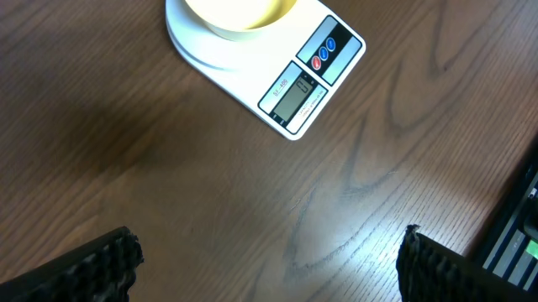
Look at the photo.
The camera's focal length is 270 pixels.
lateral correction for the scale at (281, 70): right
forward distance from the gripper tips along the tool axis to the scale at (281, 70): 245 mm
